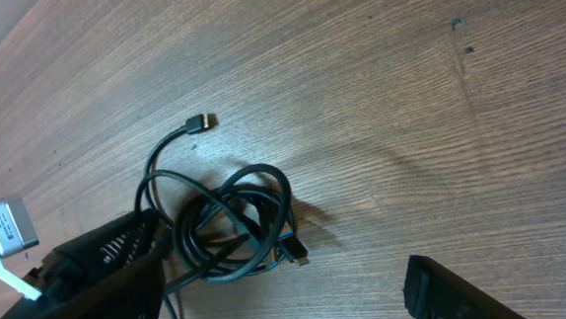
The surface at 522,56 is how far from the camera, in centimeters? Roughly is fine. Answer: 18cm.
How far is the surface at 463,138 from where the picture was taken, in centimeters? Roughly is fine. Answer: 20cm.
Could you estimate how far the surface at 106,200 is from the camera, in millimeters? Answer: 377mm.
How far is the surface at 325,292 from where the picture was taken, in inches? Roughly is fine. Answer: 10in.
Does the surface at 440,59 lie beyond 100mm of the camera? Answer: Yes.
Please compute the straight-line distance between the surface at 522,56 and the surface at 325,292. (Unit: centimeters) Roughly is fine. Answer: 21cm.
